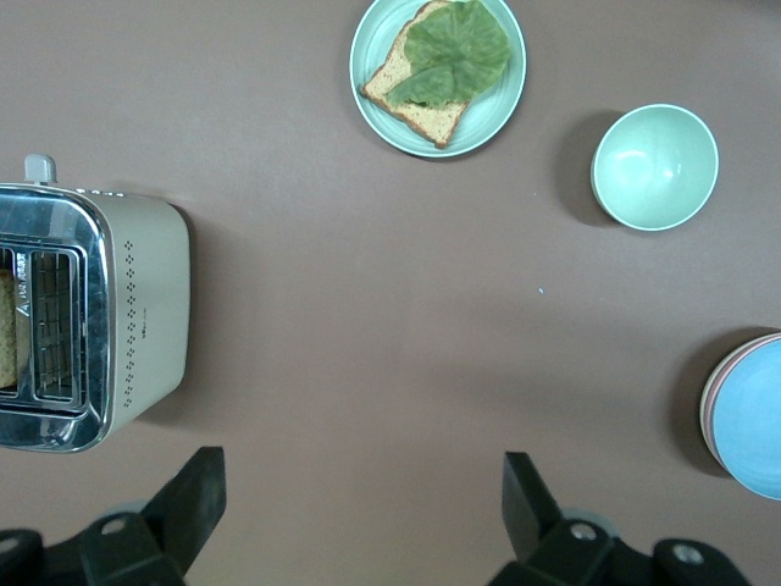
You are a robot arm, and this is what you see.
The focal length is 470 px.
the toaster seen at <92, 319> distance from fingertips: 37.5 centimeters
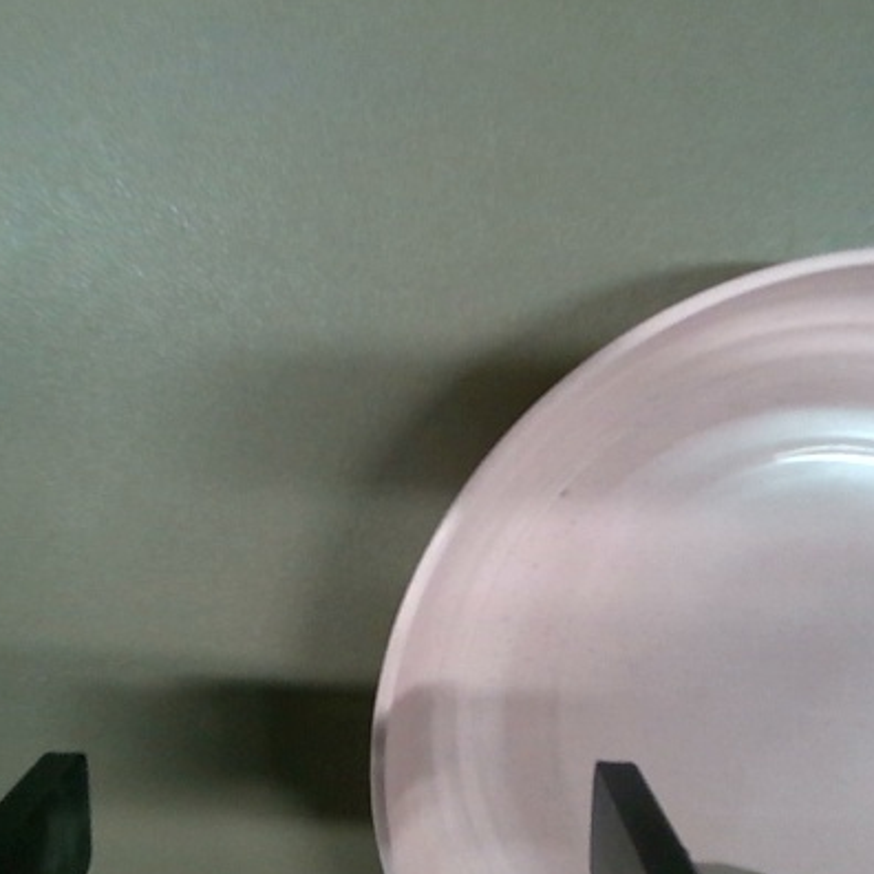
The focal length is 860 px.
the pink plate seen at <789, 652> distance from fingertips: 10.4 centimeters
